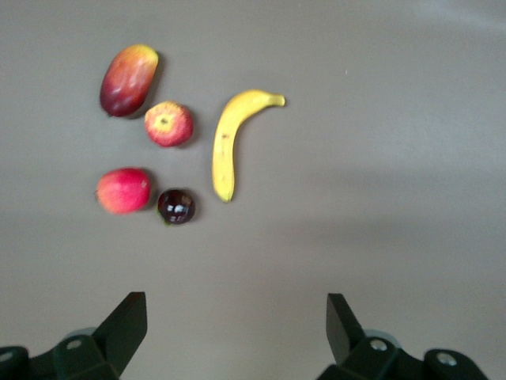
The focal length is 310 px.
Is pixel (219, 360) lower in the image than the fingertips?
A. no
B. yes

B.

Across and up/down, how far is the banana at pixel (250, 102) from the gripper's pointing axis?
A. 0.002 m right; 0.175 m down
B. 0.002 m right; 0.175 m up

B.

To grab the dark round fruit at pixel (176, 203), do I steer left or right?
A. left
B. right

A.

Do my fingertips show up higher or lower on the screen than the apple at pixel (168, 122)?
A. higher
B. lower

B.

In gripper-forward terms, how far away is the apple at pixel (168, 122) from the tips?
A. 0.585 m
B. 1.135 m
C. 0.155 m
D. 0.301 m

D.

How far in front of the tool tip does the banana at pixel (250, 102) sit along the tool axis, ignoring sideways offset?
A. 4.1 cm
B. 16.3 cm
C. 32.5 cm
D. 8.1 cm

C.

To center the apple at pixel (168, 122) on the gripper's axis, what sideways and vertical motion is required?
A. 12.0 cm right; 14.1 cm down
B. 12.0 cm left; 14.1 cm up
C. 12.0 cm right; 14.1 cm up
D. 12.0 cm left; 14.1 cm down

B.

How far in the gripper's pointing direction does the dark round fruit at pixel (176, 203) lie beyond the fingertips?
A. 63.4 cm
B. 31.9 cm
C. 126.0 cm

B.

